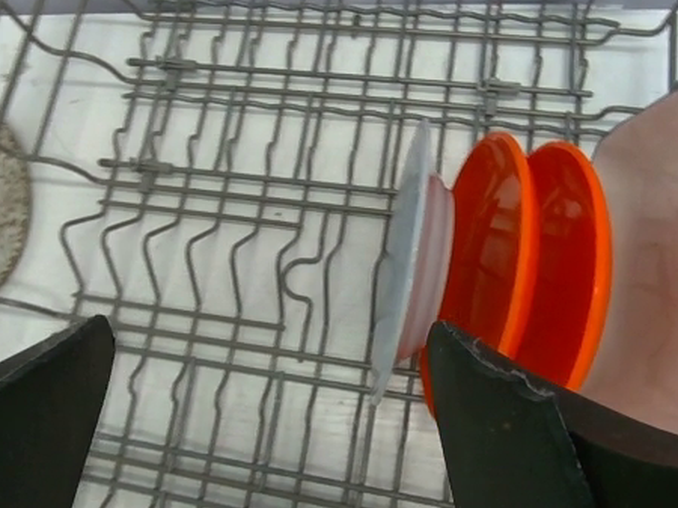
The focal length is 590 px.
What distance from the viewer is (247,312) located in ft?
1.271

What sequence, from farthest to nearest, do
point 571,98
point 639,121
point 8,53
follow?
point 8,53 > point 571,98 > point 639,121

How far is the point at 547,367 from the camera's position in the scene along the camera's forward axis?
238mm

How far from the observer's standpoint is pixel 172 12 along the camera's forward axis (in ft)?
1.513

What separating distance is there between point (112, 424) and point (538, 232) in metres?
0.286

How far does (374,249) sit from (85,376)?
28.0cm

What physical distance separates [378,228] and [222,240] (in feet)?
0.352

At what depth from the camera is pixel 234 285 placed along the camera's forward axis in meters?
0.378

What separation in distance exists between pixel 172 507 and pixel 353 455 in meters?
0.117

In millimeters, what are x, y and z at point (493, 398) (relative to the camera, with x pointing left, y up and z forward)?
(-27, -25, 105)

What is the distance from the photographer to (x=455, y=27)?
0.431m

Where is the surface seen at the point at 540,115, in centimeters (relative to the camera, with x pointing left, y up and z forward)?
(-13.4, 9.3, 40.9)

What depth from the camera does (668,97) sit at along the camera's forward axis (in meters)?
0.282

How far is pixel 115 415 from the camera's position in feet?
1.221

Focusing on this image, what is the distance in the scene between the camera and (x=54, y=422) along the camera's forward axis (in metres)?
0.109

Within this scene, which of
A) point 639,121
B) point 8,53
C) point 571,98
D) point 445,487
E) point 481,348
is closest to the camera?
point 481,348

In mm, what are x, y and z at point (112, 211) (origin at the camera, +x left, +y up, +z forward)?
(164, 30, 416)

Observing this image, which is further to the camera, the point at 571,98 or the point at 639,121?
the point at 571,98

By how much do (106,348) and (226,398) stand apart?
24.0 centimetres

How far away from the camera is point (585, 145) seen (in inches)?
15.75

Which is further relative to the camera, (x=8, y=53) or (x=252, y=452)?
(x=8, y=53)

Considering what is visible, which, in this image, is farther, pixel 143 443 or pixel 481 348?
pixel 143 443

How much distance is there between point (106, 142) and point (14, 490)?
383mm
